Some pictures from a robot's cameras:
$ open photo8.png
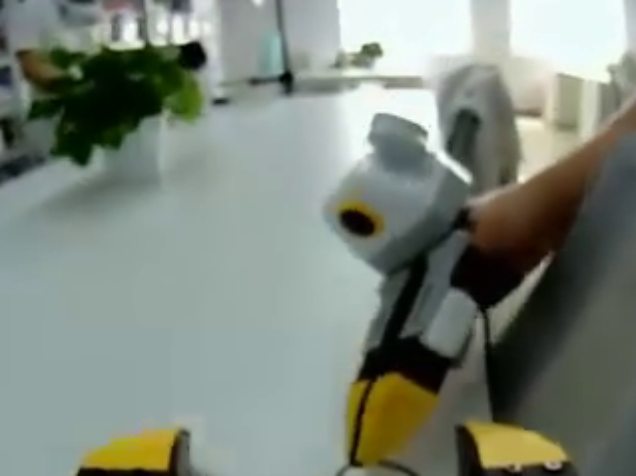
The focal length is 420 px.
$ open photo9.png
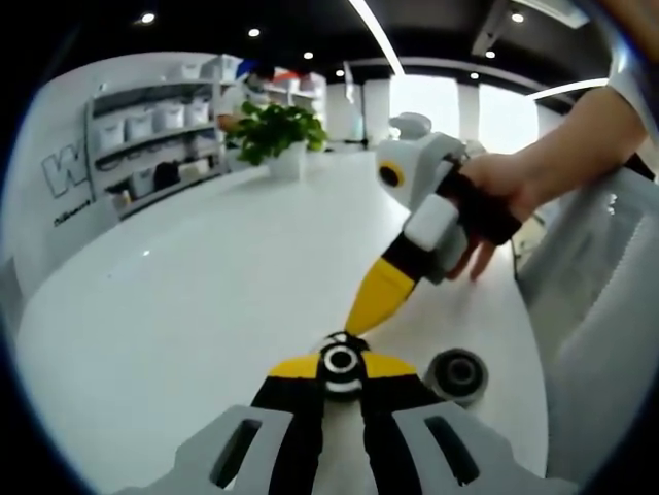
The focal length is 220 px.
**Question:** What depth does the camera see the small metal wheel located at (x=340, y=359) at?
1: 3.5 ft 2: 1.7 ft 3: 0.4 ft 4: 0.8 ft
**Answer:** 3

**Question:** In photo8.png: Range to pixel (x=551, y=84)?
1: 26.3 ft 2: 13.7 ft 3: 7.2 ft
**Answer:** 2

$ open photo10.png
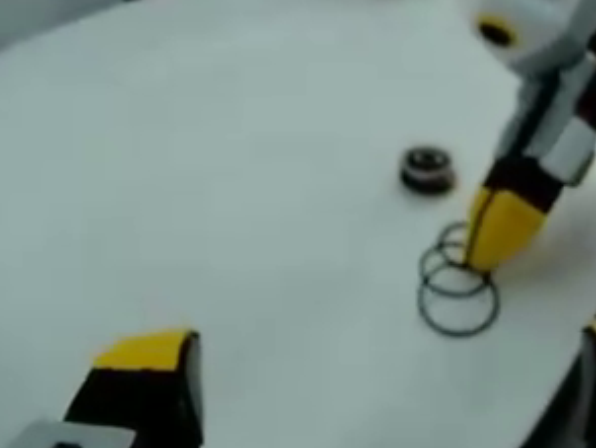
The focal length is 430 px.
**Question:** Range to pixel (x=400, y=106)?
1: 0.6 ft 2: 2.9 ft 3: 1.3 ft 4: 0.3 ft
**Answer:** 3

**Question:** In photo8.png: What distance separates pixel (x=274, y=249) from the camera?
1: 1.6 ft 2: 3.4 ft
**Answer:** 1

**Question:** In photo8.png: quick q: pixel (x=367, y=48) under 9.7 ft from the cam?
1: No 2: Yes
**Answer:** 1

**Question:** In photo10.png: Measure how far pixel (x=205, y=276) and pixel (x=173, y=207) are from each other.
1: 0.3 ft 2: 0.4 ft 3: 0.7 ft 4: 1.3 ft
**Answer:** 1

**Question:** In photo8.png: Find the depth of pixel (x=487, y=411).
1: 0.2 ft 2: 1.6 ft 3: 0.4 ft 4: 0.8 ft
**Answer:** 4

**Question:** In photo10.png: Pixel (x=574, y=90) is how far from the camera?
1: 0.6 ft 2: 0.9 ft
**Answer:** 1

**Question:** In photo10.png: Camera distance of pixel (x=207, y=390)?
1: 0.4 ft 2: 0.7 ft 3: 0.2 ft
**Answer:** 2

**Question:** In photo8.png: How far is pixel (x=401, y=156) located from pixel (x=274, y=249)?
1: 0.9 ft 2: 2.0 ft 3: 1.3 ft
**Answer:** 1

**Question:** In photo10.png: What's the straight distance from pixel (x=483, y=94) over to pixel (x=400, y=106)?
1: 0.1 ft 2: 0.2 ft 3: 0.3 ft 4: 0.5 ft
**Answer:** 3

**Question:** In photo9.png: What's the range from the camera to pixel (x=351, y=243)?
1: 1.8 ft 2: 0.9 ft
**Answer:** 2

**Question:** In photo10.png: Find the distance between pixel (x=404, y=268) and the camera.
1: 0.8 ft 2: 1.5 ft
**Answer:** 1

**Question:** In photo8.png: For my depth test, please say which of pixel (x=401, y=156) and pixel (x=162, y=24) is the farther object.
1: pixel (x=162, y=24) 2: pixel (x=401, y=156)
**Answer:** 1

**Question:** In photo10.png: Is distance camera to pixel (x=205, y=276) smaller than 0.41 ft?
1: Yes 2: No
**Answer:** 2

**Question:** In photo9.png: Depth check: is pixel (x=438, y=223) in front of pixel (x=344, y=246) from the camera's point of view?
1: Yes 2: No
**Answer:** 1

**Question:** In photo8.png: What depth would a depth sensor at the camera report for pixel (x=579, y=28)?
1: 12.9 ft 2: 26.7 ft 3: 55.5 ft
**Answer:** 1

